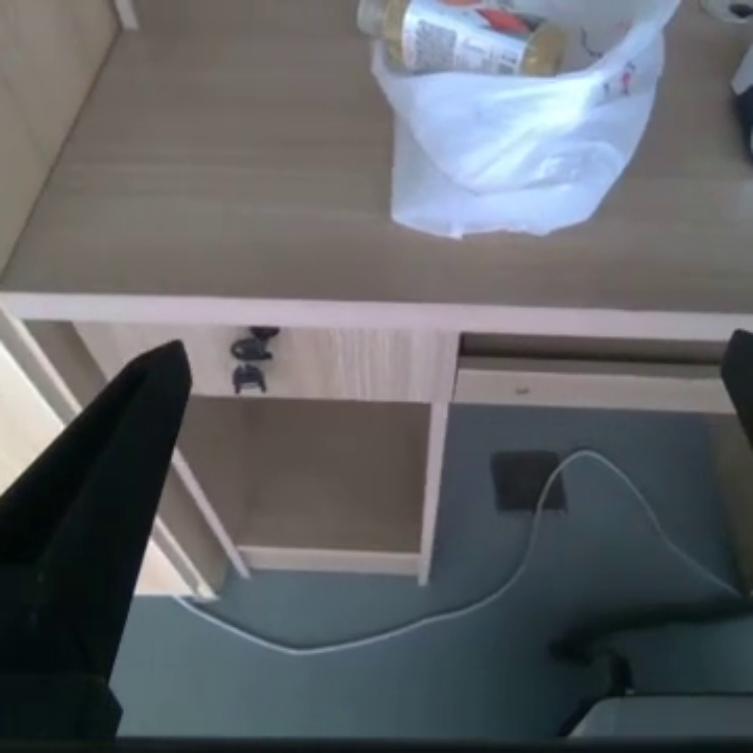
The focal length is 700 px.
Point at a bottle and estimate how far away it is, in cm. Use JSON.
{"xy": [446, 34], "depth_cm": 53.7}
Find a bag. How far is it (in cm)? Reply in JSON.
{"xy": [517, 145], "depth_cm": 40.1}
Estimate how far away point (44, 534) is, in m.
0.09
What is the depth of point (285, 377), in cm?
54.3
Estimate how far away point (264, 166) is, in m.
0.52
